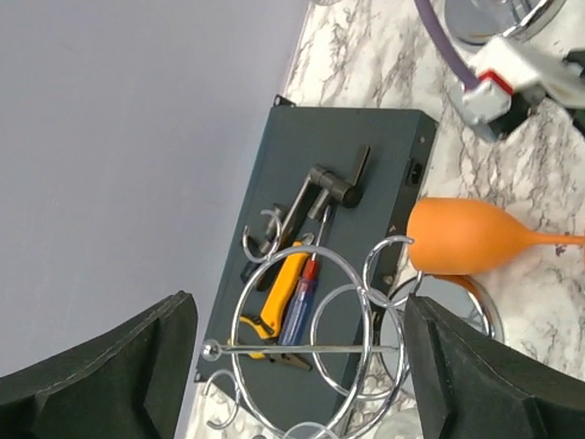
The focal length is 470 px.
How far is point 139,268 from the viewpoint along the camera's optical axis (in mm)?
718

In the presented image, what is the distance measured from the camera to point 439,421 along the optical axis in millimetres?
105

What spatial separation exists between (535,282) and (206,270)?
51.7cm

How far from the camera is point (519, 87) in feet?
0.782

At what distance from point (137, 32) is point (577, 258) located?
60.9 cm

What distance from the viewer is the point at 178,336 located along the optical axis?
0.432 ft

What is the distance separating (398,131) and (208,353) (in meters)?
0.373

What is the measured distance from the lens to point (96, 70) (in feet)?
2.081

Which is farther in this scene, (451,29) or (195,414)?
(195,414)

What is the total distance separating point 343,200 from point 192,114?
0.302m

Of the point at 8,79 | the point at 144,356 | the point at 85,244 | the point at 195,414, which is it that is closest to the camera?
the point at 144,356

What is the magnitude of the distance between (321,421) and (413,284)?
0.199 metres

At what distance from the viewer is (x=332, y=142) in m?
0.637

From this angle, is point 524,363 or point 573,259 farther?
point 573,259

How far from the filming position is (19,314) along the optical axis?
0.624 meters

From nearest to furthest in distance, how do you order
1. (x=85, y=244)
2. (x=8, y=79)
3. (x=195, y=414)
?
1. (x=8, y=79)
2. (x=85, y=244)
3. (x=195, y=414)

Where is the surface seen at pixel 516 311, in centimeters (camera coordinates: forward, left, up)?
(45.4, -22.7, -9.3)

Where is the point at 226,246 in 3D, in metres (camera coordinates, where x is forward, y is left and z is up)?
(0.808, 0.113, -0.048)

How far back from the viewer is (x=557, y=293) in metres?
0.431

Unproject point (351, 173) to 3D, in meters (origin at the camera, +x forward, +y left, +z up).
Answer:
(0.570, -0.072, 0.056)

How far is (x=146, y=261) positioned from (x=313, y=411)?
34.2 centimetres

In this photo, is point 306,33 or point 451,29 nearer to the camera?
point 451,29

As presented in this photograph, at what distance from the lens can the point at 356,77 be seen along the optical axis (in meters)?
0.696
